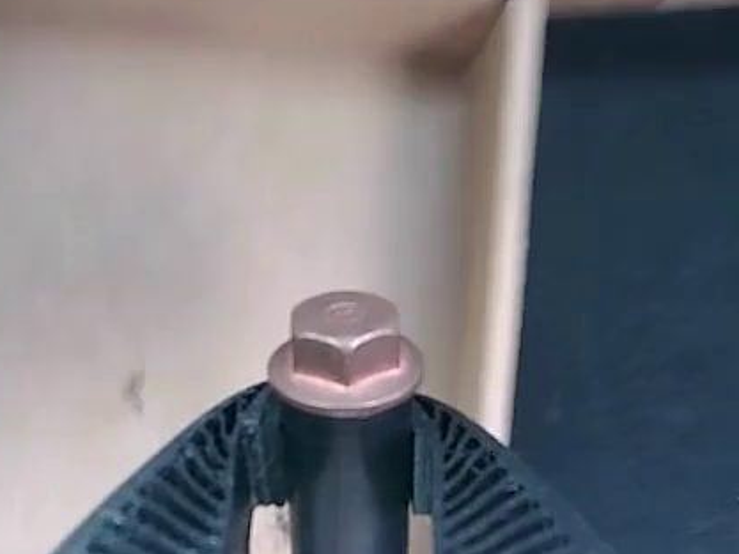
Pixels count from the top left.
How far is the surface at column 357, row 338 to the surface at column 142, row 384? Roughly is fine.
It comes to 4 inches.

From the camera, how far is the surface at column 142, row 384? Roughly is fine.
Estimated at 8 inches.

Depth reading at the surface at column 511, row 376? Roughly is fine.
It's about 8 inches away.

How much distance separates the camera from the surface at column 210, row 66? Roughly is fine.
8 inches from the camera.

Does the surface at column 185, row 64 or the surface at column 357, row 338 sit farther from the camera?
Looks like the surface at column 185, row 64.

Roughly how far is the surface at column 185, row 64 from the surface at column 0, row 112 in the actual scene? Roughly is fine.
~2 inches

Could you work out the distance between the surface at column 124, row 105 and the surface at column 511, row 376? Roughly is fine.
They're about 5 inches apart.

